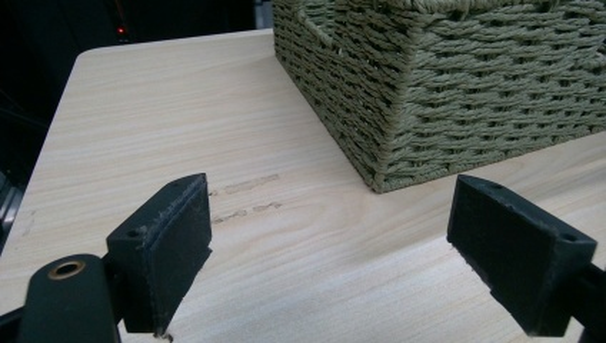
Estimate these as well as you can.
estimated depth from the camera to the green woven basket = 17.8 centimetres
